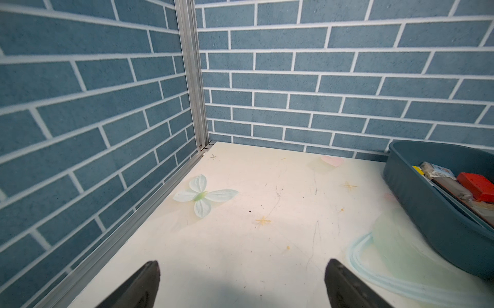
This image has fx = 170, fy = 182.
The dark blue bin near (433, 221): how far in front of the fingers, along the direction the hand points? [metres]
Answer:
0.110 metres
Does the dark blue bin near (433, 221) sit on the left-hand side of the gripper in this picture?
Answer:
No
